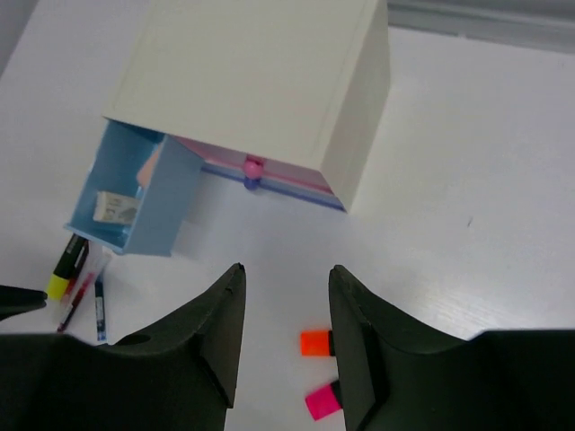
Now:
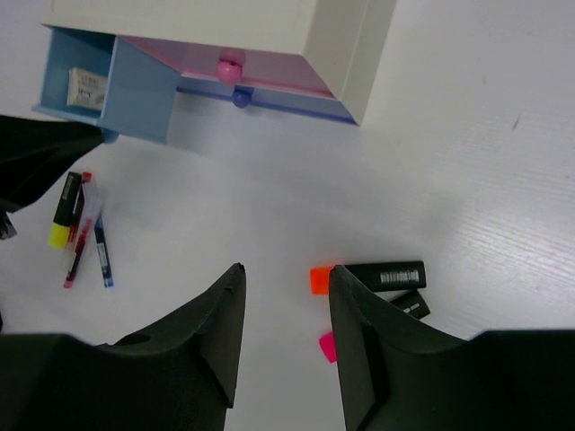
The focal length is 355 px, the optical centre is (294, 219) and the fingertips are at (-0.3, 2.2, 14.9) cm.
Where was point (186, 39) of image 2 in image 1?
[225, 145]
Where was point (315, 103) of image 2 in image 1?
[314, 193]
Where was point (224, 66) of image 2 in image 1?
[250, 164]
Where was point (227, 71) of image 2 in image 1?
[251, 168]
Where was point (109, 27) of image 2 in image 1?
[160, 126]
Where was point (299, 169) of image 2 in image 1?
[294, 243]
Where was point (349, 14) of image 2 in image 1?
[349, 137]
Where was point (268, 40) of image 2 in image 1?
[293, 157]
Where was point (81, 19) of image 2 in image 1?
[138, 116]
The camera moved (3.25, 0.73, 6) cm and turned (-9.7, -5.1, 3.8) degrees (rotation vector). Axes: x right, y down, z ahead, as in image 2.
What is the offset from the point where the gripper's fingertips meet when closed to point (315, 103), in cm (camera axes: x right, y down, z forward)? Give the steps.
Same point in image 1: (314, 193)
Lens distortion: small
With the camera's turn undone = (314, 193) rotated by (9.7, 5.1, -3.8) degrees = (343, 128)
Shift in x = 343 - 315 = 28 px
Pixels from centre = 343 - 294 = 49 px
Depth = (focal length * move right - pixels from centre * move ahead) / shift = (355 * 3.25 - 49 * 6) / 28 = (1153.75 - 294) / 28 = 859.75 / 28 = 30.7 cm
Right of the camera = (x - centre x) * depth / focal length = (315 - 294) * 30.7 / 355 = 1.8 cm
Down from the camera = (y - centre y) * depth / focal length = (103 - 219) * 30.7 / 355 = -10.0 cm
From the fingertips = (right, down, depth) - fingertips = (1.8, -10.0, 30.7) - (-0.3, 2.2, 14.9) = (2.1, -12.2, 15.8) cm
Between the fingers? no
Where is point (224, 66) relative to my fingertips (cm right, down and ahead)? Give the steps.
Same point in image 1: (250, 164)
Lens distortion: small
With the camera's turn undone = (250, 164) rotated by (9.7, 5.1, -3.8) degrees = (275, 103)
Shift in x = 275 - 224 = 51 px
Pixels from centre = 275 - 294 = -19 px
Depth = (focal length * move right - pixels from centre * move ahead) / shift = (355 * 3.25 - (-19) * 6) / 51 = (1153.75 - (-114)) / 51 = 1267.75 / 51 = 24.9 cm
Right of the camera ≈ -4.9 cm
Down from the camera ≈ -10.9 cm
From the fingertips = (right, down, depth) - fingertips = (-4.9, -10.9, 24.9) - (-0.3, 2.2, 14.9) = (-4.6, -13.1, 10.0) cm
Between the fingers? no
